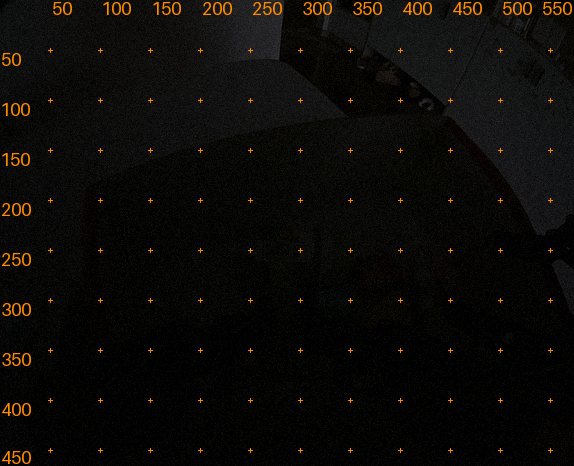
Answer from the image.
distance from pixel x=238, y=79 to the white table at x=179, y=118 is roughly 12.2 centimeters
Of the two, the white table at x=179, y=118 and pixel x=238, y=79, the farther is pixel x=238, y=79.
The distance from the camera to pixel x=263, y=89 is 34.2 centimeters.
